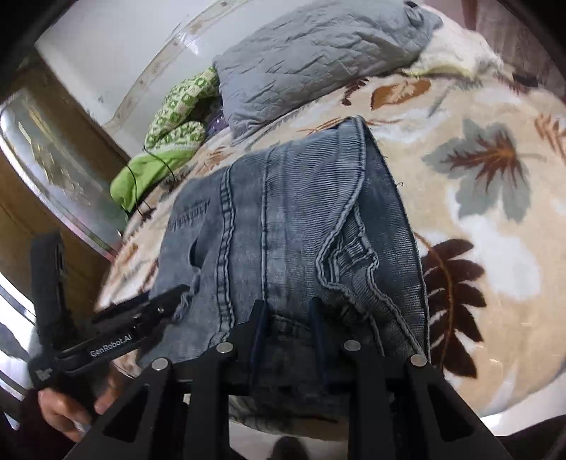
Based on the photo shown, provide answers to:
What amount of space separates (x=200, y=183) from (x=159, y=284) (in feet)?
0.387

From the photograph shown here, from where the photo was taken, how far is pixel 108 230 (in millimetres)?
871

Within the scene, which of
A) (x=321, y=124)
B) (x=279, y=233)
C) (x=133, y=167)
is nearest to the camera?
(x=279, y=233)

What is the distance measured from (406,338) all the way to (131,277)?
1.561ft

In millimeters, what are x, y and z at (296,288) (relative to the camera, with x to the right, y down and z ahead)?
(5, 21, 119)

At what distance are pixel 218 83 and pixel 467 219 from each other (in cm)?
83.2

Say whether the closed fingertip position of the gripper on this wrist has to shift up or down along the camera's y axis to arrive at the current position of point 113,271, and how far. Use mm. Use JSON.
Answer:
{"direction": "down", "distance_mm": 30}

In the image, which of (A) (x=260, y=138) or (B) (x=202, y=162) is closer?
(A) (x=260, y=138)

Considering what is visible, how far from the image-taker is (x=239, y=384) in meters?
0.062

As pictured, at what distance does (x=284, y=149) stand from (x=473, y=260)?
0.159 meters

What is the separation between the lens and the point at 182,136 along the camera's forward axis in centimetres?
61.3

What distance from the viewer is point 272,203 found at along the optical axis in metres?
0.145

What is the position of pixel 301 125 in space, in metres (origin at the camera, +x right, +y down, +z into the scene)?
(0.027, -0.239, 0.368)

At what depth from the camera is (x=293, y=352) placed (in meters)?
0.105

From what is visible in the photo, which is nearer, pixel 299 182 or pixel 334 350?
pixel 334 350

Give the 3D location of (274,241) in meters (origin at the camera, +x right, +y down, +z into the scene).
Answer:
(-0.008, -0.006, 0.136)

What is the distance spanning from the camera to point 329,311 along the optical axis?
0.105 metres

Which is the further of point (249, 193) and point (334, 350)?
point (249, 193)

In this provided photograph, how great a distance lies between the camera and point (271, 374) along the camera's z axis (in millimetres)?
101

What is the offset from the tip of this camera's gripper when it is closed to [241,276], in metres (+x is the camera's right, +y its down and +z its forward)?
(-0.031, -0.019, 0.010)

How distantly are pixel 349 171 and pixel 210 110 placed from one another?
83.5 centimetres

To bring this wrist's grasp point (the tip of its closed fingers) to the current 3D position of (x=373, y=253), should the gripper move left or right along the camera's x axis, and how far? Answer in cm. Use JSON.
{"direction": "right", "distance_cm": 4.6}

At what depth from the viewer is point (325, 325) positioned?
0.092 m

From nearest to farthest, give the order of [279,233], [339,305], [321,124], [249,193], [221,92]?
[339,305] < [279,233] < [249,193] < [321,124] < [221,92]

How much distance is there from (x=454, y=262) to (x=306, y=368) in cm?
10.6

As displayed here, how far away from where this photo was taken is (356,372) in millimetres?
64

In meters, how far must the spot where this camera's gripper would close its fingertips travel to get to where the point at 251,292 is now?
0.025
